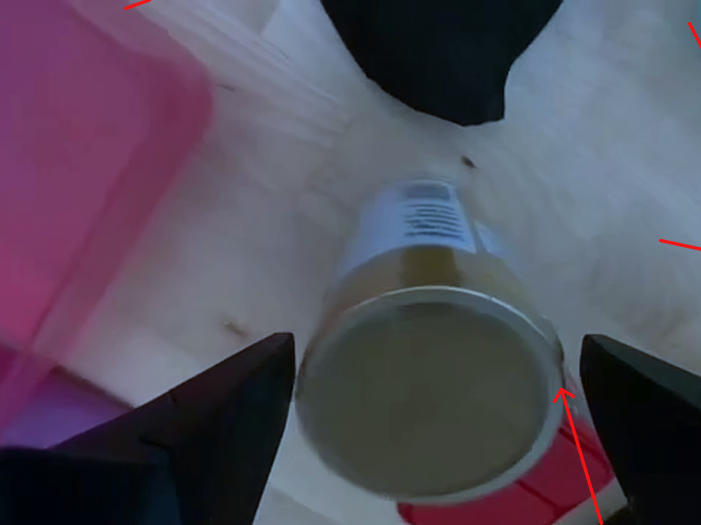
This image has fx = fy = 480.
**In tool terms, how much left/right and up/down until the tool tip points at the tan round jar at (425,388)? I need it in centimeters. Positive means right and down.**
-0.3, 0.3

